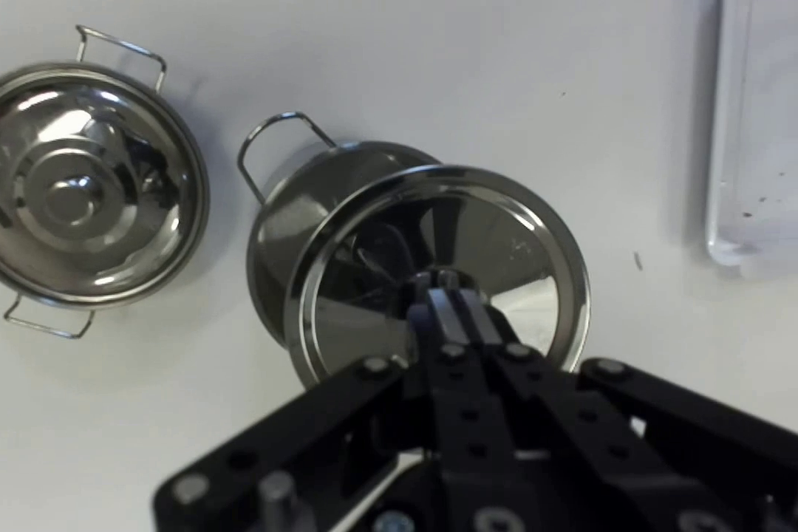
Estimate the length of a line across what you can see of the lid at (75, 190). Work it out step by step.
Physical size ~ 9.9 cm
Endpoints: (75, 63), (75, 306)
Apparent size = 306 - 63 = 243 px
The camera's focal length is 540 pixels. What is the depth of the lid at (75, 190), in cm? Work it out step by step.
Depth = focal length * physical size / apparent size = 540 * 9.9 / 243 = 22.0 cm
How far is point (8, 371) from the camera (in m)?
0.278
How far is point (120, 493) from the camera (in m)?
0.309
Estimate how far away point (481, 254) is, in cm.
18.5
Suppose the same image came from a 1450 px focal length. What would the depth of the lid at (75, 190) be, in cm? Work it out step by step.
Depth = focal length * physical size / apparent size = 1450 * 9.9 / 243 = 59.1 cm
